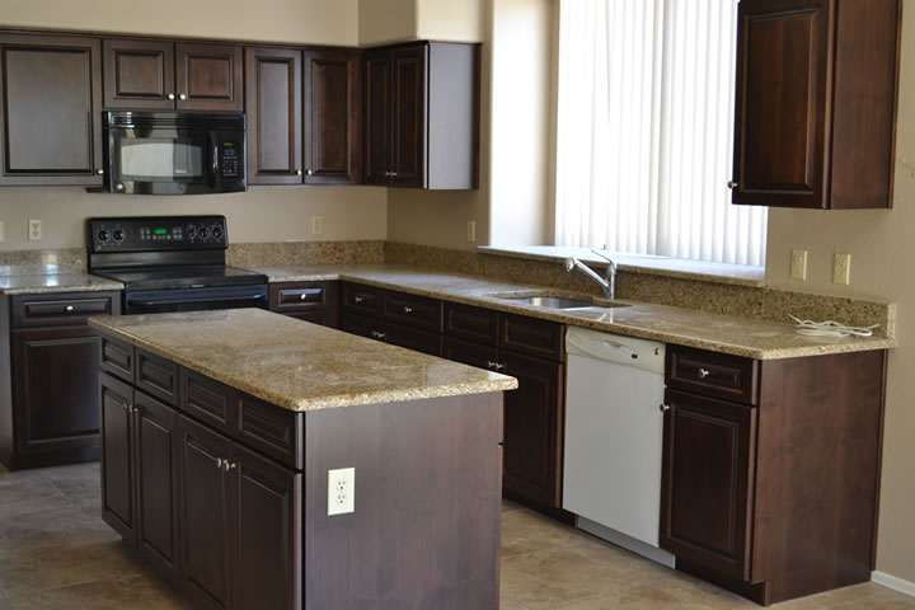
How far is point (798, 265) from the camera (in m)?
4.211
